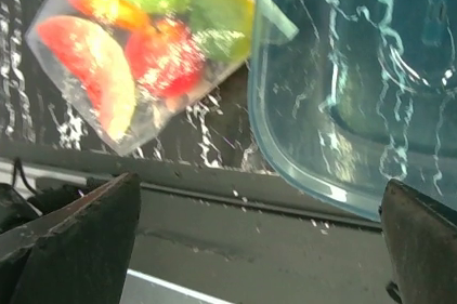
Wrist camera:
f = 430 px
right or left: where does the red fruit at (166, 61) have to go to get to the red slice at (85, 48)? left
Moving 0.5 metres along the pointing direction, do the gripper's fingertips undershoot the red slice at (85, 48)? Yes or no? No
